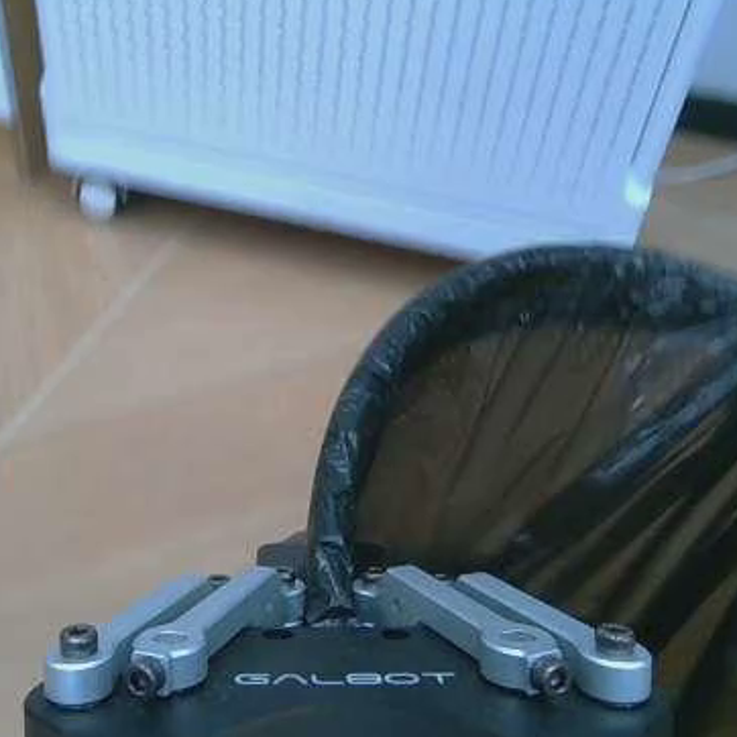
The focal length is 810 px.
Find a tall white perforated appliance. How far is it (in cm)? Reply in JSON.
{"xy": [440, 62], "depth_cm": 62.1}
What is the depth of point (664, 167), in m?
1.005
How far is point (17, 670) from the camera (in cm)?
46.4
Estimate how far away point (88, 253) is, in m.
0.794
